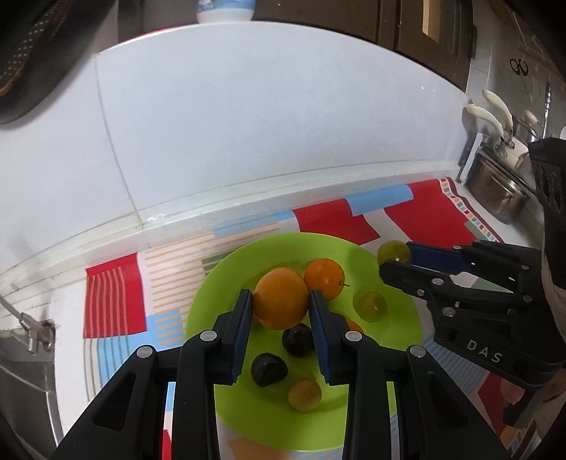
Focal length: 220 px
From the viewpoint, the green plate at <212, 301> is farther than the orange at <281, 303> by approximately 7.8 centimetres.
The straight-line distance between the spot at <258, 337> and the orange at <281, 303> is 8.9 centimetres.
The offset in depth of the spot at <226, 148> relative to the spot at <268, 61> is 5.3 centimetres.
The distance between the lens and the spot at <103, 273> is 19.8 centimetres.
Of the spot at <215, 167> and the spot at <258, 337>, the shallower in depth is the spot at <258, 337>.
From the spot at <107, 268> to the green plate at <212, 301> it is 15.3 centimetres.
